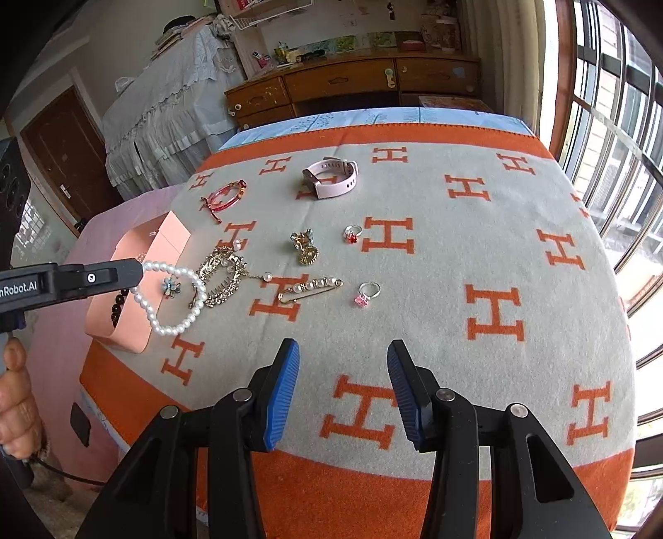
Operator: Measure the straight-line distance from the spot at 141,315 to the spot at 203,369. In meters, please. Number only.
Robot: 0.112
Operator: Along the viewing direction, how far away is the orange-lettered blanket @ 456,257 in meters? Number only.
Robot: 0.195
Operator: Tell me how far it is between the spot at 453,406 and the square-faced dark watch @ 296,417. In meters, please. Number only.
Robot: Not in view
Operator: How far off is the spot at 347,217 from whoever took this picture in meters? Number only.
Robot: 0.247
